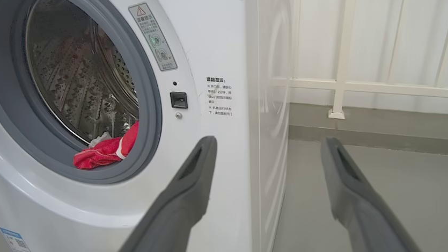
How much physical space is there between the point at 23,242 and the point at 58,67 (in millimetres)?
411

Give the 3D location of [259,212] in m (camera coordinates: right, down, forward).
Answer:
(0.057, 0.139, 0.415)

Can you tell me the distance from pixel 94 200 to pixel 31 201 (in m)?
0.140

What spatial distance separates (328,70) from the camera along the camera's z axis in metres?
1.209

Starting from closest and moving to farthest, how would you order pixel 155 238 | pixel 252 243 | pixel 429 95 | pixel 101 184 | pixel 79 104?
1. pixel 155 238
2. pixel 252 243
3. pixel 101 184
4. pixel 79 104
5. pixel 429 95

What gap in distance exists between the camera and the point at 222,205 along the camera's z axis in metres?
0.388

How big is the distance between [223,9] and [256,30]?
0.052 metres

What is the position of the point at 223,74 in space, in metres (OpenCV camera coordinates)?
(0.000, -0.058, 0.300)

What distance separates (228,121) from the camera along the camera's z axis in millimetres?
324

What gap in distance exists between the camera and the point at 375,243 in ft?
0.195

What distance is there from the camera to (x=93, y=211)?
519 mm

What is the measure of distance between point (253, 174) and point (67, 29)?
623 mm

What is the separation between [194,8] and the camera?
28.0 cm

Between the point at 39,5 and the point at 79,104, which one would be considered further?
the point at 79,104

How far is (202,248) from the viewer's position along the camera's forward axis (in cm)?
44.5

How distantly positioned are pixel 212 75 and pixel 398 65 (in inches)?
44.95

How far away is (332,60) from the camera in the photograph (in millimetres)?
1183

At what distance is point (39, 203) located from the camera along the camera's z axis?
0.540 m

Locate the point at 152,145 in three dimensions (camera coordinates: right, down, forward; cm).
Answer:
(-10.4, 2.9, 40.7)

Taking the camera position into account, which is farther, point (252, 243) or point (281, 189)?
point (281, 189)

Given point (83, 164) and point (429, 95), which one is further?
point (429, 95)

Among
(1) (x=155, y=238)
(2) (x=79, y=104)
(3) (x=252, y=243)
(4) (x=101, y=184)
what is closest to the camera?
(1) (x=155, y=238)

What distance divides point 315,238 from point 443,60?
92.5 centimetres
